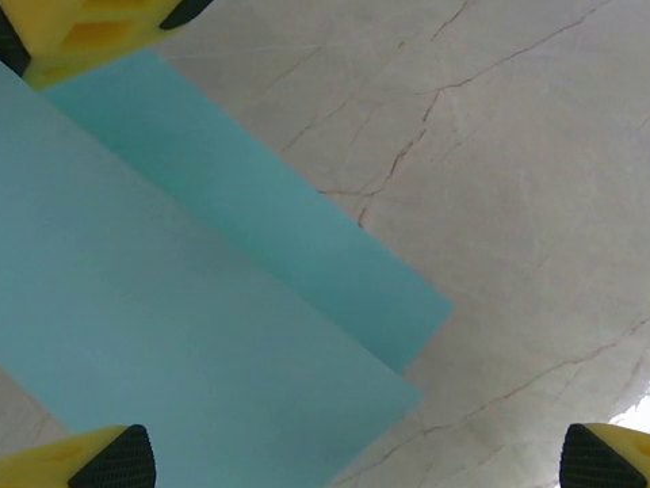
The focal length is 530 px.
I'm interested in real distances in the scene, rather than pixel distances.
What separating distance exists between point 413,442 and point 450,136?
84mm

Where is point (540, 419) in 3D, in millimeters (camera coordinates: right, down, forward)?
(57, 46, 137)

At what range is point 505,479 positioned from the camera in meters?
0.136

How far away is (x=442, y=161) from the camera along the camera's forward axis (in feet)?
0.481

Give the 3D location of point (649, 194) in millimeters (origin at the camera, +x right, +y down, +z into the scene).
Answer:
(88, -14, 140)

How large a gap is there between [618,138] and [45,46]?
5.40 inches

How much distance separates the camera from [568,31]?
0.147 m

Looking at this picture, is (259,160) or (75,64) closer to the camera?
(75,64)

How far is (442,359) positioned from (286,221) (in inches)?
2.23

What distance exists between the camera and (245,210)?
15.0 centimetres

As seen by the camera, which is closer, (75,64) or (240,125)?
(75,64)

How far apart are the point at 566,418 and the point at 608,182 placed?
0.065 metres

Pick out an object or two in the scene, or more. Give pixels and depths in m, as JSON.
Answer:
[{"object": "worktop", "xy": [576, 128], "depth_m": 0.144}]

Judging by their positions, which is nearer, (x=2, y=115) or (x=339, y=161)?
(x=2, y=115)

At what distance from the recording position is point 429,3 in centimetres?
15.2

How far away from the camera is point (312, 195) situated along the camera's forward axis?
0.489 ft

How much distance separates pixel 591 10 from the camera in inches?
5.79

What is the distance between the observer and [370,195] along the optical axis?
14.7 centimetres
